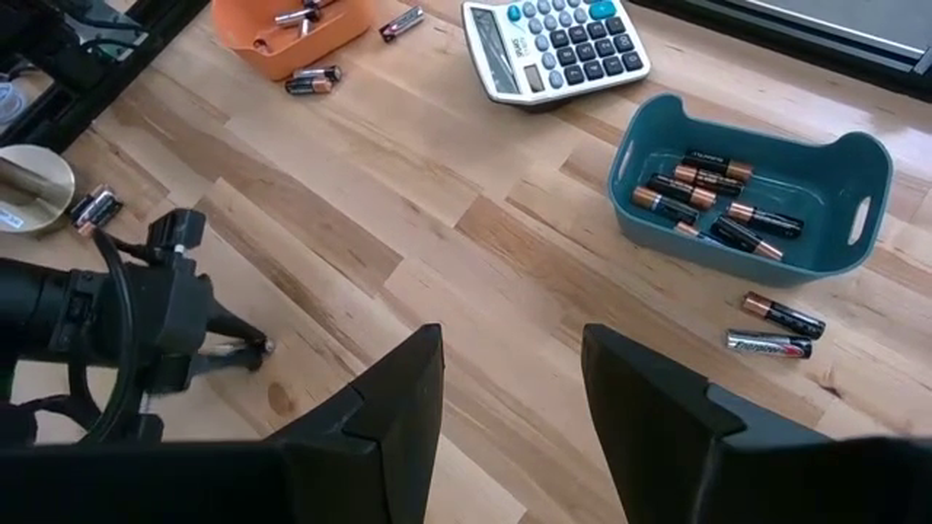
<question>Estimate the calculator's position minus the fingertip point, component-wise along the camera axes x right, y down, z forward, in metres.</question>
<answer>0.061, -0.208, 0.307</answer>
